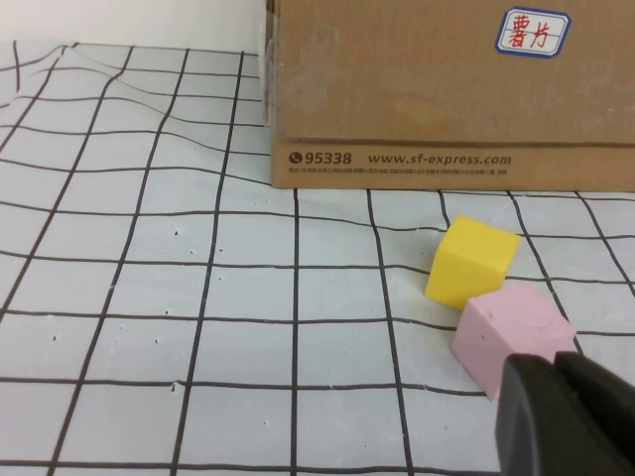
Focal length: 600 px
Input: So if the pink block at column 508, row 321 were to go to where the yellow cube at column 474, row 253 is, what's that move in the camera's left/right, up/down and forward/back? (in centimeters) Positive means right and up and forward. Answer in JSON.
Output: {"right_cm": -0.6, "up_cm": 3.0, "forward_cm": 3.3}
Input: Check this for me: is the yellow cube at column 474, row 253 narrower than 5.1 centimetres? Answer in JSON.
Output: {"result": true}
